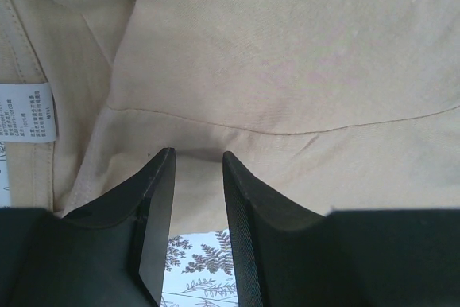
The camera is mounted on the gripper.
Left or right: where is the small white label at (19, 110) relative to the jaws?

left

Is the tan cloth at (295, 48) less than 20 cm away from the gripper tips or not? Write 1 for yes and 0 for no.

1

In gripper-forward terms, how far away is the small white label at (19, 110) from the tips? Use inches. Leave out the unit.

0.6

